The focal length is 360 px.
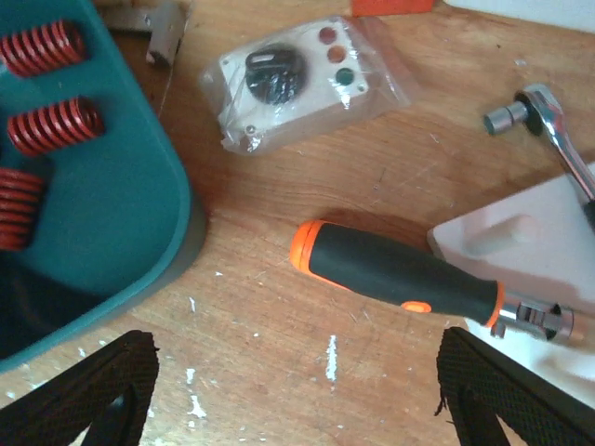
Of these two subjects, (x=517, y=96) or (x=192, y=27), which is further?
(x=192, y=27)

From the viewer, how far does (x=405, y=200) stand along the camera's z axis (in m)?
0.242

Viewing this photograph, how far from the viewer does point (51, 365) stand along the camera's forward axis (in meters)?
0.236

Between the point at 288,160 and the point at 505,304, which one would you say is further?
the point at 288,160

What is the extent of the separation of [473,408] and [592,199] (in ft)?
0.635

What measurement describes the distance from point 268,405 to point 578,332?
0.175 m

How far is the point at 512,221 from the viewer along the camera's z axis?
0.165 metres

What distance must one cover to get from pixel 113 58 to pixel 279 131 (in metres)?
0.103

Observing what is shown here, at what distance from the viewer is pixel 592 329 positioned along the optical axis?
0.182 meters

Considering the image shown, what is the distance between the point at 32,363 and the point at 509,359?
0.923ft

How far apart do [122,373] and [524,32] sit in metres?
0.324

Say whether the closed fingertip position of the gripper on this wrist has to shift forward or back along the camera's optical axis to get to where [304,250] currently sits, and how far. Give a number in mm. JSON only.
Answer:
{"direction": "forward", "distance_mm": 113}

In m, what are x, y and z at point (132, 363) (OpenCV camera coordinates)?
(-0.038, 0.033, 0.084)

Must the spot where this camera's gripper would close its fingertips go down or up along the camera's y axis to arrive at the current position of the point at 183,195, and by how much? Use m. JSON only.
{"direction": "up", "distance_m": 0.046}

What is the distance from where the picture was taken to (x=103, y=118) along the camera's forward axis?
0.879 feet

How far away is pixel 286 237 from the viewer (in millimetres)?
243

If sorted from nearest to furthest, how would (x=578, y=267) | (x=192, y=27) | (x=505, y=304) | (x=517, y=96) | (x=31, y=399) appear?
(x=31, y=399) → (x=505, y=304) → (x=578, y=267) → (x=517, y=96) → (x=192, y=27)

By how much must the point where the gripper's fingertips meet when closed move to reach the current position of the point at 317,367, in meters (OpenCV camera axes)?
(0.013, 0.058, 0.128)

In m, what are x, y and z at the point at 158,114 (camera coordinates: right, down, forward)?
(-0.102, -0.080, 0.269)

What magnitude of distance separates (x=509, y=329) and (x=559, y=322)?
0.023 m

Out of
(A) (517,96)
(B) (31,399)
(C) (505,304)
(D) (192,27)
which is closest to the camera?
(B) (31,399)

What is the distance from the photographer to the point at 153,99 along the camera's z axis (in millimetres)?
272

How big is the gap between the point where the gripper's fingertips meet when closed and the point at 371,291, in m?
0.115

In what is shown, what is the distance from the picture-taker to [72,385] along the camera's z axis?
0.212ft

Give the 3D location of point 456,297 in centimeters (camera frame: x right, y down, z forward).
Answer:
(8.6, 4.1, 19.1)

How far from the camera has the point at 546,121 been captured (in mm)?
221
